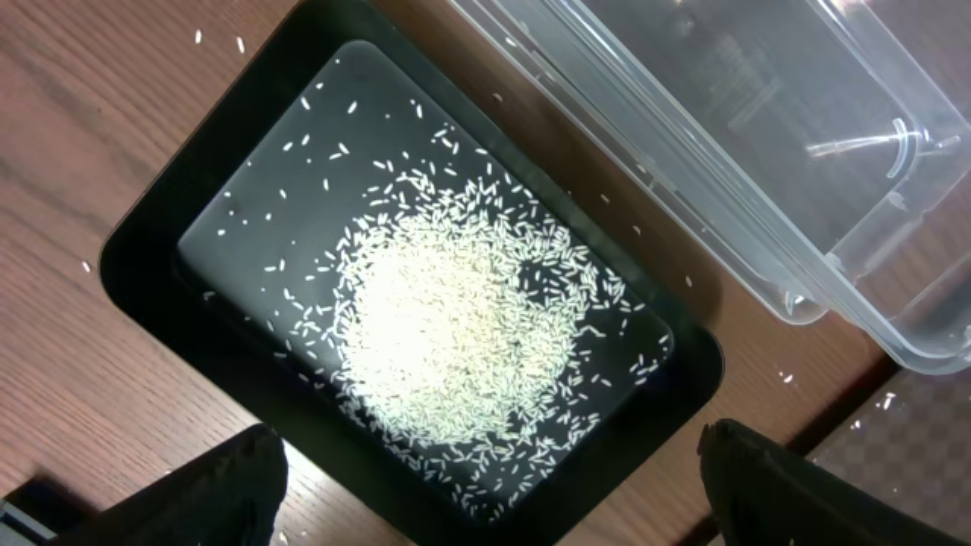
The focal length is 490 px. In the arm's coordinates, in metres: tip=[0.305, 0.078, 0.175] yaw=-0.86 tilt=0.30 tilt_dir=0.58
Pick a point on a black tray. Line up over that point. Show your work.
Black tray: pixel (157, 282)
Where the gripper would land: (473, 283)
Error right in the picture ≈ -0.170 m
Error up in the picture ≈ 0.001 m
Picture right, in the arm's axes = (cos(yaw), sin(yaw)) = (cos(-0.86), sin(-0.86)) = (0.652, -0.758)
Picture up, in the arm's axes = (-sin(yaw), cos(yaw)) = (0.758, 0.652)
Move = error right × picture right + error up × picture up = -0.170 × (0.652, -0.758) + 0.001 × (0.758, 0.652) = (-0.110, 0.130) m
New position = tip + move = (0.305, 0.078) + (-0.110, 0.130) = (0.195, 0.208) m
Distance to move = √((-0.110)² + 0.130²) = 0.170 m
Lined up already (within 0.02 m)? 0.170 ≥ 0.02, so no
